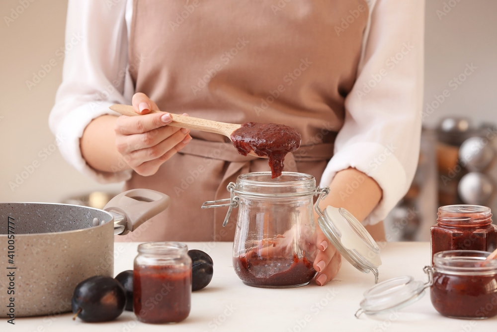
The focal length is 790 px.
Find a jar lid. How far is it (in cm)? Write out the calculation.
Pixel: (350, 239)
Edges: (324, 209), (377, 281)
Apparent span = √((377 - 324)² + (281 - 209)²) = 89 px
Actual span ≈ 9.3 cm
Depth = focal length · actual span / apparent span = 790 · 9.3 / 89 = 82.6 cm
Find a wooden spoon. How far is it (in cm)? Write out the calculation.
Pixel: (188, 122)
Edges: (112, 105), (264, 156)
Apparent span = √((264 - 112)² + (156 - 105)²) = 160 px
Actual span ≈ 18.7 cm
Depth = focal length · actual span / apparent span = 790 · 18.7 / 160 = 92.3 cm
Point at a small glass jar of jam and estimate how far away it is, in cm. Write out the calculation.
Pixel: (162, 282)
Edges: (160, 322), (164, 242)
Apparent span = √((164 - 160)² + (322 - 242)²) = 80 px
Actual span ≈ 7.3 cm
Depth = focal length · actual span / apparent span = 790 · 7.3 / 80 = 72.1 cm
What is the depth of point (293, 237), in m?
0.84
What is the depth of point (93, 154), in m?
1.14
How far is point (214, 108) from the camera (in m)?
1.13
